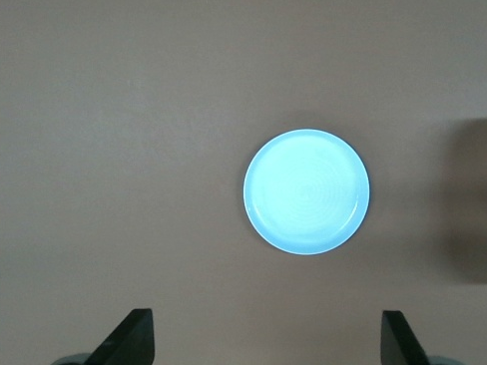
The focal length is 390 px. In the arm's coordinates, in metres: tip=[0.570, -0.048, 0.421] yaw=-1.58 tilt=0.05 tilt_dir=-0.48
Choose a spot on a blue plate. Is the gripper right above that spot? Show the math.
Blue plate: at (306, 190)
Spot straight below the gripper: (278, 216)
Error right in the picture ≈ 0.043 m
Error up in the picture ≈ 0.037 m
Picture right, in the arm's axes = (cos(yaw), sin(yaw)) = (cos(-1.58), sin(-1.58)) = (-0.009, -1.000)
Picture up, in the arm's axes = (-sin(yaw), cos(yaw)) = (1.000, -0.009)
Move = error right * picture right + error up * picture up = 0.043 * (-0.009, -1.000) + 0.037 * (1.000, -0.009) = (0.037, -0.043) m
Target = tip + move = (0.570, -0.048) + (0.037, -0.043) = (0.607, -0.091) m
Distance to move = sqrt(0.037^2 + (-0.043)^2) = 0.057 m
Lined up (within 0.02 m)? 0.057 >= 0.02, so no
